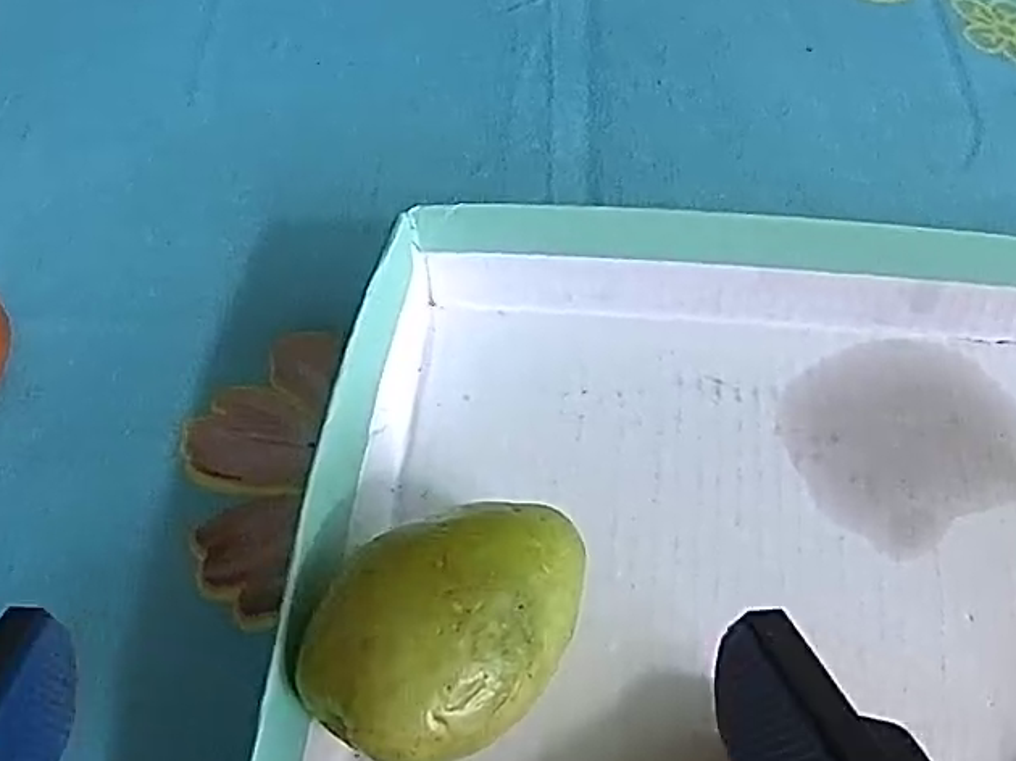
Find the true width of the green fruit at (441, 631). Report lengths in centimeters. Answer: 3.7 centimeters.
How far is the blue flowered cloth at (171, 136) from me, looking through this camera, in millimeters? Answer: 266 millimeters.
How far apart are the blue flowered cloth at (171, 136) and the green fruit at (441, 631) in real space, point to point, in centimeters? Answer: 17.4 centimeters.
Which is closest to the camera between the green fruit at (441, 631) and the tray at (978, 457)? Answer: The green fruit.
